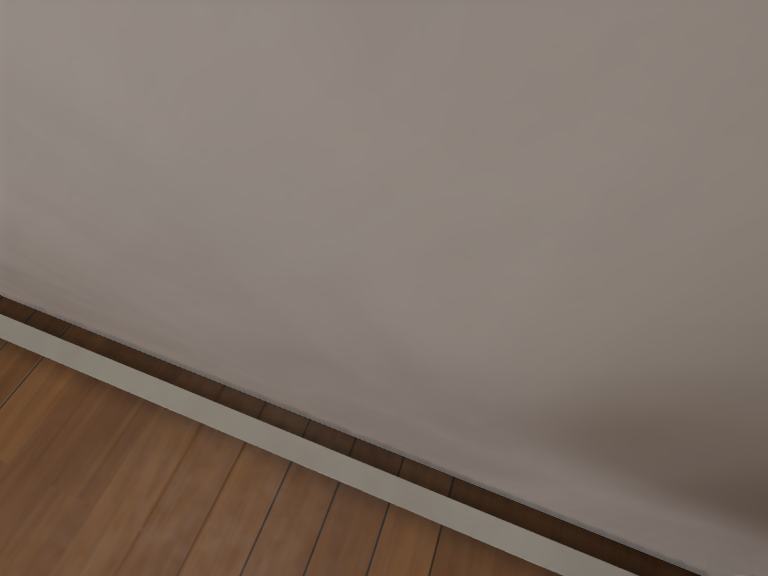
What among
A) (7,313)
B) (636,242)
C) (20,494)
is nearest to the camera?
(636,242)

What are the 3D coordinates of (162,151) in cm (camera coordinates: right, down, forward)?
(-11.4, -7.0, 19.6)

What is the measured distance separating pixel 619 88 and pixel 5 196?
47.2 centimetres

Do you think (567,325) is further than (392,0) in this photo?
Yes

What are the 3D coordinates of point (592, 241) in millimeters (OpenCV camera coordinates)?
(79, -18, 145)

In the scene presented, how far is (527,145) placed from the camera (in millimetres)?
121

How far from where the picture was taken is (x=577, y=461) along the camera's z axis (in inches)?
15.92

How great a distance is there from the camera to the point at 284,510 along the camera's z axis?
83.5 cm

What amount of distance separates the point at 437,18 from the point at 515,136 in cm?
4.1

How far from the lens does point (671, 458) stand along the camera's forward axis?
0.302 m

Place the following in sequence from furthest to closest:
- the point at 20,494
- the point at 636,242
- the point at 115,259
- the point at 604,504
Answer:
1. the point at 20,494
2. the point at 604,504
3. the point at 115,259
4. the point at 636,242

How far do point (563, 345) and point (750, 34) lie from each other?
0.530ft

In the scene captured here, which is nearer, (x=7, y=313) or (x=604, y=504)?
(x=604, y=504)

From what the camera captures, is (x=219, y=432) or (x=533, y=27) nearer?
(x=533, y=27)

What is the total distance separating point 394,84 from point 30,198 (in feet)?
1.206

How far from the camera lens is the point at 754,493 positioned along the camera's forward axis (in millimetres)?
301

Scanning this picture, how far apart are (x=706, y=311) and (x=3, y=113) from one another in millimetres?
374

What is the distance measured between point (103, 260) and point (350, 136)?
38.9 centimetres

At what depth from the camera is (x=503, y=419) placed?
373mm

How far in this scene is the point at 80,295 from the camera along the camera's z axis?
2.070ft

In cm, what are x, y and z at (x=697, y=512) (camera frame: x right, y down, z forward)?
(33.2, 23.8, 40.4)

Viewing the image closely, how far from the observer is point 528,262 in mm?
168

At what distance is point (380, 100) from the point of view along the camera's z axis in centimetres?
12.6
